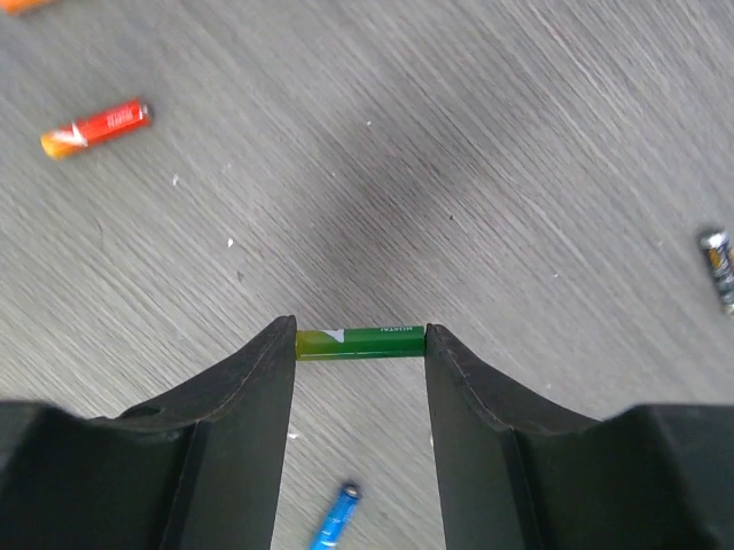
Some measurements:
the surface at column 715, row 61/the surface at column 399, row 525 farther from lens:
the surface at column 399, row 525
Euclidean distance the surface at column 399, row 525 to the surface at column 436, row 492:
2.6 cm
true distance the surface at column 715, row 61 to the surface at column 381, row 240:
15.8 cm
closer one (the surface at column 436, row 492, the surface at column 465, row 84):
the surface at column 465, row 84
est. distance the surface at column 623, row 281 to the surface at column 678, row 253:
2.7 cm
